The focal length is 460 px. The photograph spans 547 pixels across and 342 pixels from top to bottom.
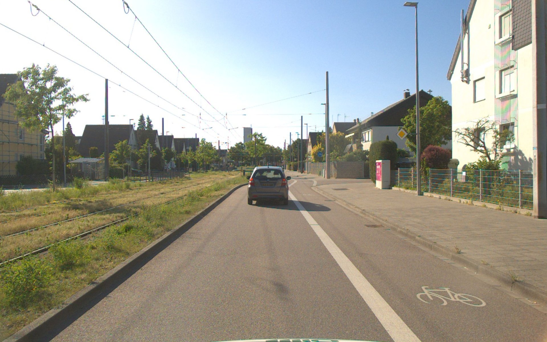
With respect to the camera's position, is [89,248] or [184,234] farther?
[184,234]

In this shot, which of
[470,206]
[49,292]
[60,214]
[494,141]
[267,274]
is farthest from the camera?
[494,141]

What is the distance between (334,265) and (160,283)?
111 inches

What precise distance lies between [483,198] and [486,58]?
13356 millimetres

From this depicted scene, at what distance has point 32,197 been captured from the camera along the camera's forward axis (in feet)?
65.7

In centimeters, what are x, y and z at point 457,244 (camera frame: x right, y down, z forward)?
(349, 140, 895)

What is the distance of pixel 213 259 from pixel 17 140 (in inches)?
2115

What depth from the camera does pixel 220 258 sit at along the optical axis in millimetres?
7977

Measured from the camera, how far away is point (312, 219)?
1418 cm

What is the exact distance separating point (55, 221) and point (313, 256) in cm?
806

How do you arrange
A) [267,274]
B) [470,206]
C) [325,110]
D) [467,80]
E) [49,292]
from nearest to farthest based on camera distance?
1. [49,292]
2. [267,274]
3. [470,206]
4. [467,80]
5. [325,110]

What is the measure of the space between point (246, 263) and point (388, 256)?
265 cm

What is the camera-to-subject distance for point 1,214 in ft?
50.4

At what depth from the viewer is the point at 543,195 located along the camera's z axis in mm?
12064

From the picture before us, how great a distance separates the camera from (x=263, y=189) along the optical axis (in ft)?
58.4

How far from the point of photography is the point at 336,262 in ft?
25.6

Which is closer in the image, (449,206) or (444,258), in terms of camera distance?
(444,258)

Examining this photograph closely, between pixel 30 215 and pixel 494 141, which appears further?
pixel 494 141

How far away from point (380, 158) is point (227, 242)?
823 inches

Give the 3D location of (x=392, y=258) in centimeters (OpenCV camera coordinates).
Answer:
(204, 152, 817)

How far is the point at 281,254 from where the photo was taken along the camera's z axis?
850cm

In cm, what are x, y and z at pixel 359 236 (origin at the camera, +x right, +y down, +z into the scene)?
(190, 153, 1072)

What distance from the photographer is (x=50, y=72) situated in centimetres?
2221
